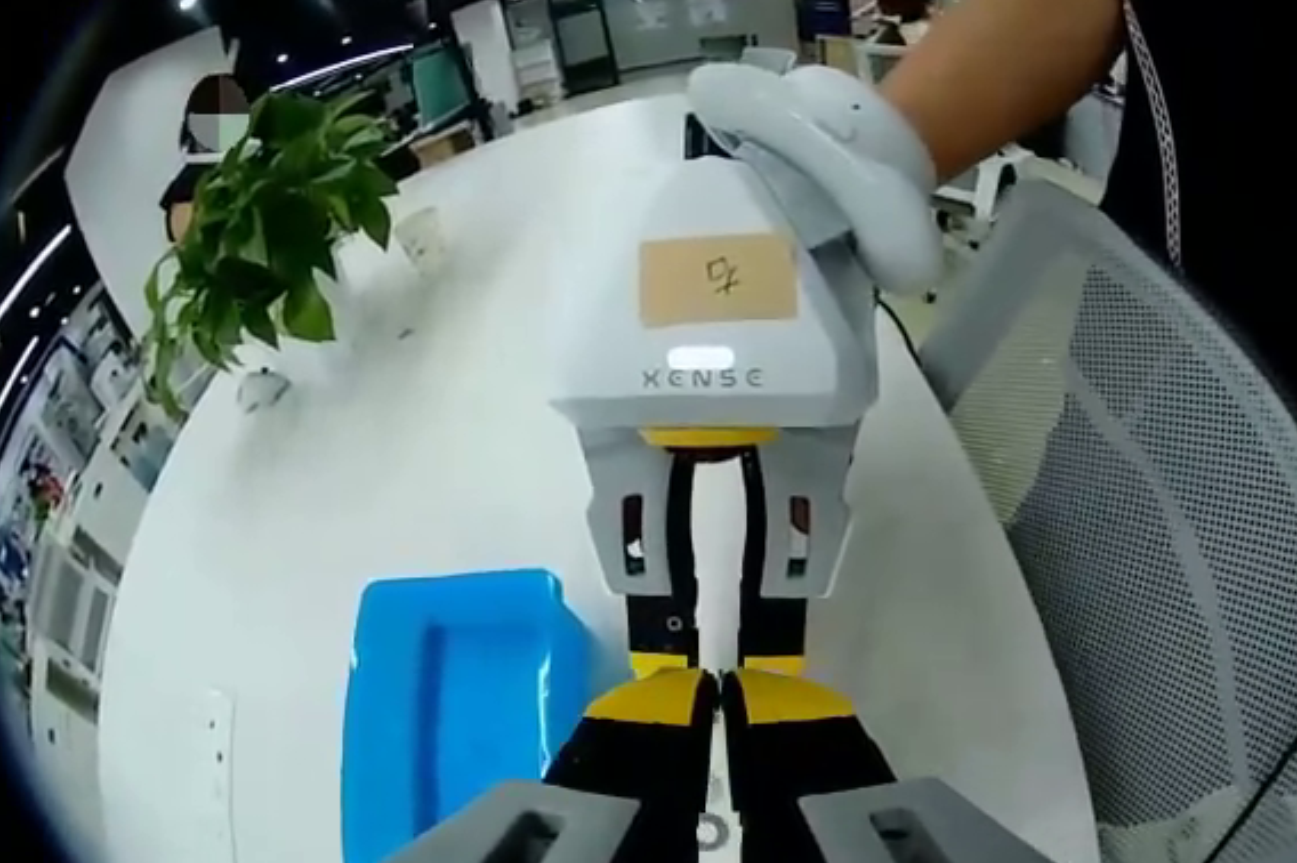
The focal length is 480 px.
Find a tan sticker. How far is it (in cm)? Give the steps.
Position in the image: (697, 279)
Opposite edges: (640, 285), (795, 274)
Span in the image = √((795 - 640)² + (285 - 274)²) = 155 px
Physical span ≈ 2.5 cm
Depth = focal length × physical span / span in the image = 480 × 2.5 / 155 = 7.7 cm
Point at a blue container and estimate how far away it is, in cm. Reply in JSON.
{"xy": [469, 665], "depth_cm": 22.2}
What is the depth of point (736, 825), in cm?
16.5
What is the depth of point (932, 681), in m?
0.195
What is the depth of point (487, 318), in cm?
44.0
